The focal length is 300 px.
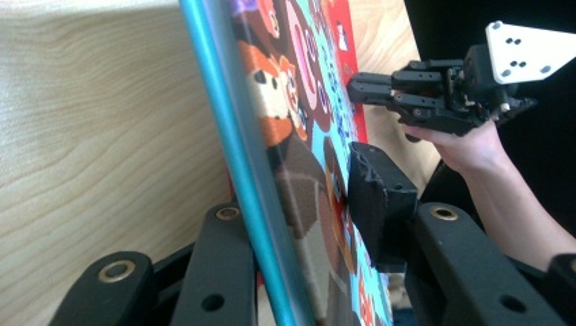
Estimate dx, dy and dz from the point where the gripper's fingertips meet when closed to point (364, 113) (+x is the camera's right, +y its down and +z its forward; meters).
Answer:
(0.078, -0.059, 0.228)

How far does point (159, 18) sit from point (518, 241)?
0.416 meters

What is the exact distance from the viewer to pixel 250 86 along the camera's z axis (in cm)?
6.1

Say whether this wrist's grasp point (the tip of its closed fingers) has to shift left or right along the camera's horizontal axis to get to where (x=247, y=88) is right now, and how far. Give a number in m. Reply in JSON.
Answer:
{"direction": "left", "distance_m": 0.018}

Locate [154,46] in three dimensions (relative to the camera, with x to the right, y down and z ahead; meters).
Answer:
(-0.081, -0.070, 0.177)

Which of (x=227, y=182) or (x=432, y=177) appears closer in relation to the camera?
(x=227, y=182)

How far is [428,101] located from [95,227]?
0.898 ft

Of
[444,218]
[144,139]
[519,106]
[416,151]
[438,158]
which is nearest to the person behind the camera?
[444,218]

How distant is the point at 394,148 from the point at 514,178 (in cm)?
13.0

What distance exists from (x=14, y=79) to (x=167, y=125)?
7.0cm

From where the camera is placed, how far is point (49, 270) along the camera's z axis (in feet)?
0.439

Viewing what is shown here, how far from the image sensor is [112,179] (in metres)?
0.155

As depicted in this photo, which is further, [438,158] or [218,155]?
[438,158]

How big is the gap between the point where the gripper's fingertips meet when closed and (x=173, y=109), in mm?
113

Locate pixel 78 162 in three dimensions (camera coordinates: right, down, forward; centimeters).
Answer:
(-10.4, 0.0, 14.5)

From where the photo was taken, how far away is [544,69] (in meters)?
0.230

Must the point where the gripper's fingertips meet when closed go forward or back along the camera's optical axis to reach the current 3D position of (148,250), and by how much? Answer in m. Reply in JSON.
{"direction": "forward", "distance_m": 0.053}

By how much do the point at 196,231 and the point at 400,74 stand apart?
0.237m

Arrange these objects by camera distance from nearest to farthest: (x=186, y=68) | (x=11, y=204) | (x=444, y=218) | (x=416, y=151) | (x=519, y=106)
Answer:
(x=444, y=218) < (x=11, y=204) < (x=186, y=68) < (x=519, y=106) < (x=416, y=151)

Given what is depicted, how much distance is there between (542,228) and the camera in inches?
12.77

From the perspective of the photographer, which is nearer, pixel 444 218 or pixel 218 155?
pixel 444 218

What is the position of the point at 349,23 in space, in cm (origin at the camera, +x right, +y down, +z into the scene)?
(6.9, -15.5, 32.7)

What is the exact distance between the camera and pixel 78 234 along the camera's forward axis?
14.3 centimetres

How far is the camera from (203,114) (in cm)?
19.6

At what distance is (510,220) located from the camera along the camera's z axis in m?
0.330

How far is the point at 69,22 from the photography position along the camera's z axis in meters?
0.148

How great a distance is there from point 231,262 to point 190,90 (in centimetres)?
15.5
